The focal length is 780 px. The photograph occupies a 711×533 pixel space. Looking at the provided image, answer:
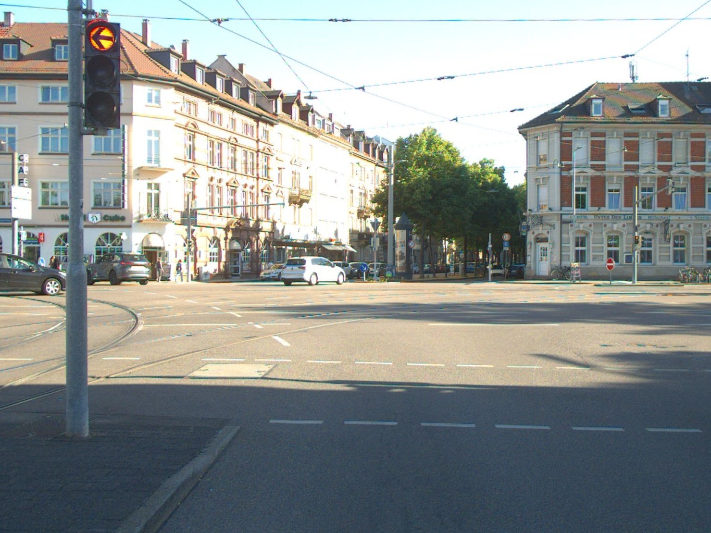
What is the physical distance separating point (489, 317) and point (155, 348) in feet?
29.5

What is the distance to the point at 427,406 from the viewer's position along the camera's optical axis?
781 cm

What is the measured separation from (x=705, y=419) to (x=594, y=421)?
3.67ft

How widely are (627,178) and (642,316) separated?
134 feet

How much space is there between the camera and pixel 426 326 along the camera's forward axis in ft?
52.7

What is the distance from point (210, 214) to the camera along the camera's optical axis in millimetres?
65126

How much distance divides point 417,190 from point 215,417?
59.5m

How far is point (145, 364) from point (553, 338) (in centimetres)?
738

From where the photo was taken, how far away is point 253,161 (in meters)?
73.3

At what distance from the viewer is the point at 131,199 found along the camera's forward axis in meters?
58.1

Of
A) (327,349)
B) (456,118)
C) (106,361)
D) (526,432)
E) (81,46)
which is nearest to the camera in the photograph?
(81,46)

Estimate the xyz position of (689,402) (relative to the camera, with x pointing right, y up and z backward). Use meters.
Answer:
(3.59, -1.39, -8.18)

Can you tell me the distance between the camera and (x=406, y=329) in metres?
15.5

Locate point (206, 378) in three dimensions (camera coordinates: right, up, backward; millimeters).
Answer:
(-1714, -1241, -9123)

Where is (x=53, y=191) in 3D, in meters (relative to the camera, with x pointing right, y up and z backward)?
(-22.26, 5.29, -58.48)

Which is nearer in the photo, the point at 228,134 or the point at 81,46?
the point at 81,46

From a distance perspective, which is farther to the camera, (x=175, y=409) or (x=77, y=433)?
(x=175, y=409)

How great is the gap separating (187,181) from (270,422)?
56341 millimetres

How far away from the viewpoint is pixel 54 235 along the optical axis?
58322mm

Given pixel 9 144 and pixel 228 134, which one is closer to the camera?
pixel 9 144

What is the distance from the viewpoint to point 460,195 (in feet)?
227

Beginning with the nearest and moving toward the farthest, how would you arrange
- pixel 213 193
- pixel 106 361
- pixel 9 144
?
pixel 106 361 → pixel 9 144 → pixel 213 193

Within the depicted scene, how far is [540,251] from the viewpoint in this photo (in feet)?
193
